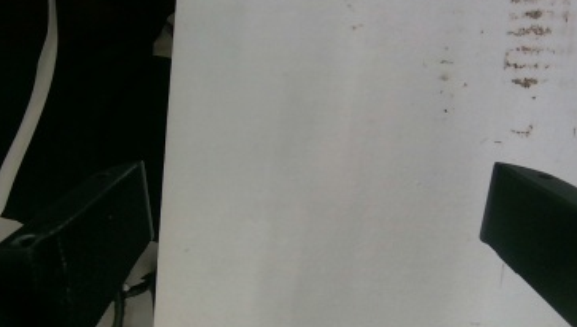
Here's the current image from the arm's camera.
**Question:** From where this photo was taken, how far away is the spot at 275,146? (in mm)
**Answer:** 234mm.

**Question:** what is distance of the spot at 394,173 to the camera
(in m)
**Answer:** 0.235m.

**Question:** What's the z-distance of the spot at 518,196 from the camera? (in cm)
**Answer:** 8.6cm.

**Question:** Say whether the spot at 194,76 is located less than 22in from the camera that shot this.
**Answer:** Yes.

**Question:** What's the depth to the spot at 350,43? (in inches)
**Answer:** 9.0in.

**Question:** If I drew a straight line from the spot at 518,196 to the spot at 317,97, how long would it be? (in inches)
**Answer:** 6.3in.

